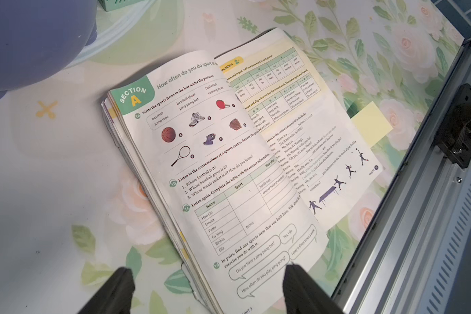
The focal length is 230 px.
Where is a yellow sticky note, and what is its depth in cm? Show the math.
Position in the image: (373, 126)
Endpoints: (361, 110), (381, 137)
Size in the image = sqrt((381 - 361)^2 + (137 - 110)^2) = 34 px
Actual size: about 5.2 cm
Depth = focal length * actual size / size in the image = 230 * 5.2 / 34 = 35.2 cm
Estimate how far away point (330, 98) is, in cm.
34.3
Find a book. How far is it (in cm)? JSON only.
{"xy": [253, 162], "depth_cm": 26.5}
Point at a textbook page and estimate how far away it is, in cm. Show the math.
Position in the image: (330, 164)
Endpoints: (250, 41), (355, 203)
Size in the image = sqrt((355 - 250)^2 + (203 - 41)^2) = 193 px
Actual size: about 25.7 cm
Depth = focal length * actual size / size in the image = 230 * 25.7 / 193 = 30.6 cm
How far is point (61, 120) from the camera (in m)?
0.236
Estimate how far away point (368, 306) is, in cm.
28.2
